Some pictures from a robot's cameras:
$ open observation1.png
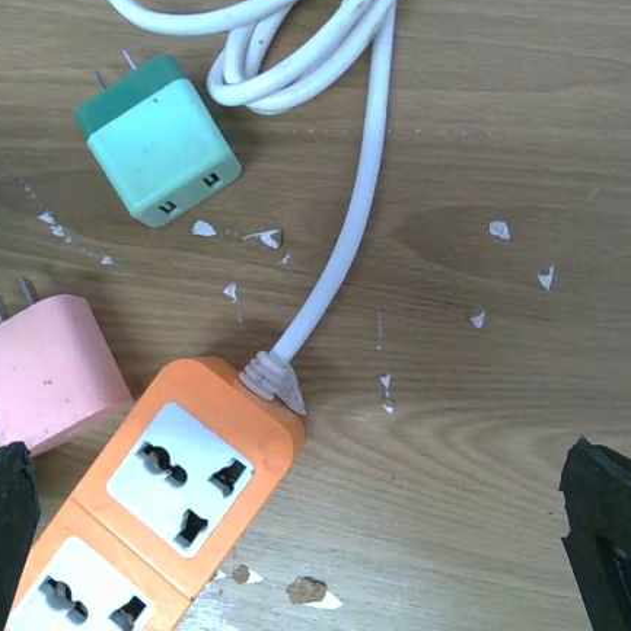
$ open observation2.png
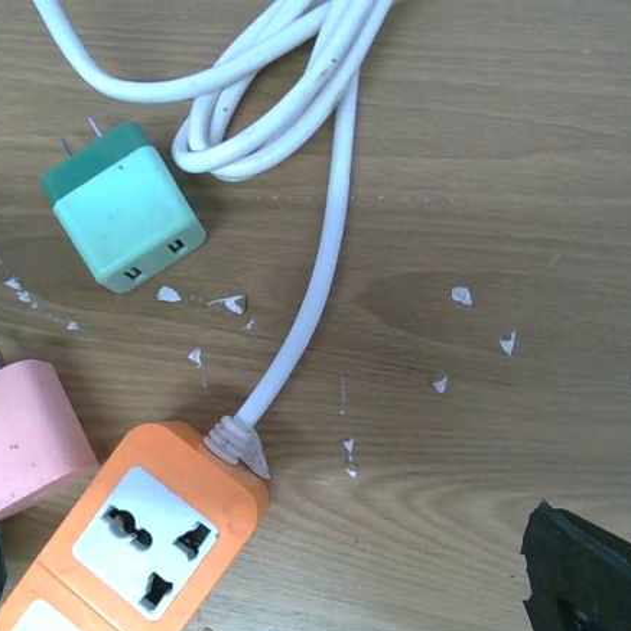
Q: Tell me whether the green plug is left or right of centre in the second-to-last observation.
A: Left.
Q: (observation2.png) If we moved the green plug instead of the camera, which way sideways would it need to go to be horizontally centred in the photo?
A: Right.
